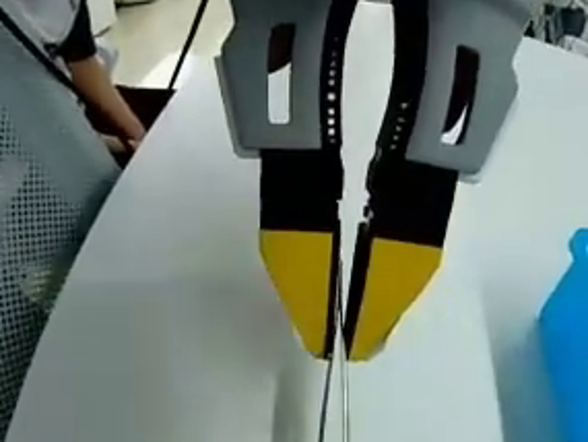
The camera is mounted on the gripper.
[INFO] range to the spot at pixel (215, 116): 0.31 metres
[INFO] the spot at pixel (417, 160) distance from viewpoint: 0.12 metres
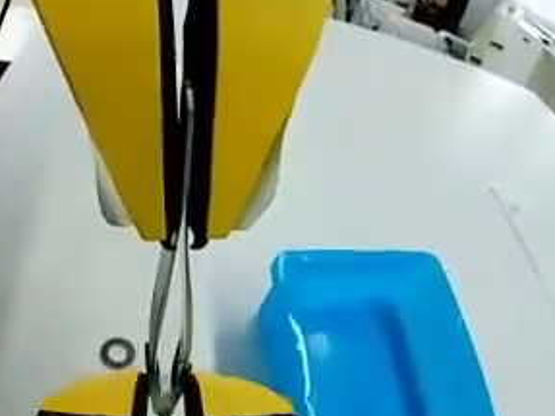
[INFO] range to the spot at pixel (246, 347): 0.23 metres
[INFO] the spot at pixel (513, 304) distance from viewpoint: 0.34 metres
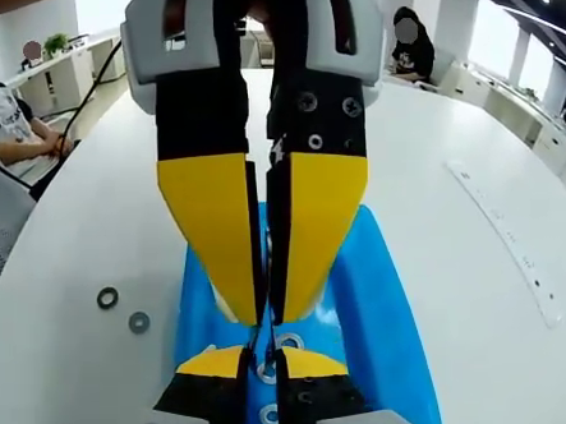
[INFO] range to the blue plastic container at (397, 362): 0.12 metres
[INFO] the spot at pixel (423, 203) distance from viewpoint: 0.29 metres
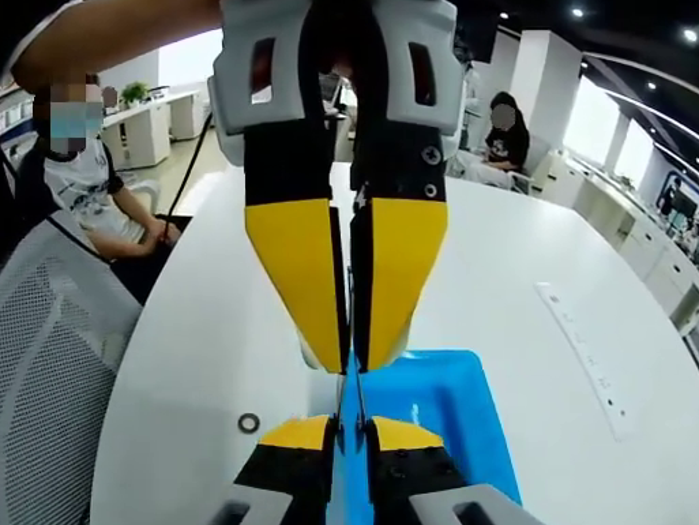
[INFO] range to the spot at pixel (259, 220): 0.07 metres
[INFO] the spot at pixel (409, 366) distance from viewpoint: 0.23 metres
